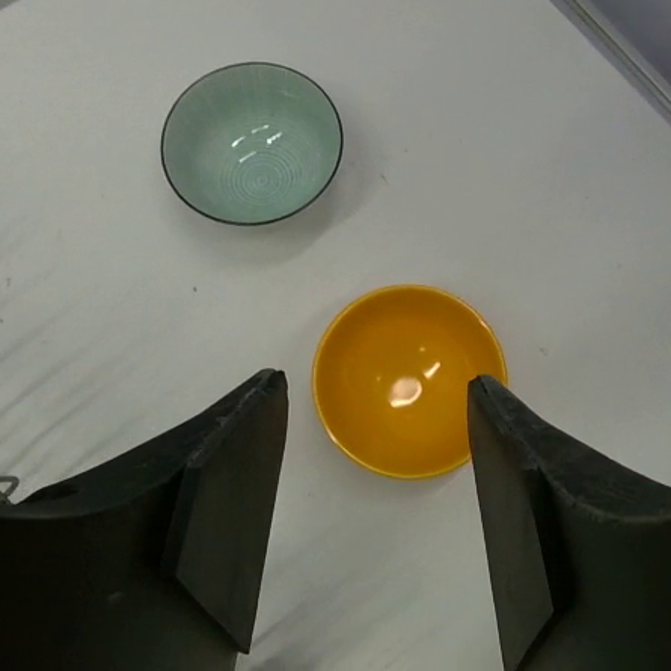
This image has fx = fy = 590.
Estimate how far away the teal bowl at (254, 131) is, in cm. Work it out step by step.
Actual size ≈ 11.1 cm
Edges: (162, 143), (341, 143)
Apparent size = 341 - 162 = 179 px
Depth = focal length × actual size / apparent size = 590 × 11.1 / 179 = 36.6 cm
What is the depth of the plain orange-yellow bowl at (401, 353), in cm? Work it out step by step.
Actual size ≈ 10.9 cm
Edges: (363, 464), (445, 293)
Apparent size = √((445 - 363)² + (464 - 293)²) = 190 px
Depth = focal length × actual size / apparent size = 590 × 10.9 / 190 = 33.8 cm
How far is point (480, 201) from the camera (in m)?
0.424
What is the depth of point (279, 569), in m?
0.361
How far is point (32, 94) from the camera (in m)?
0.426
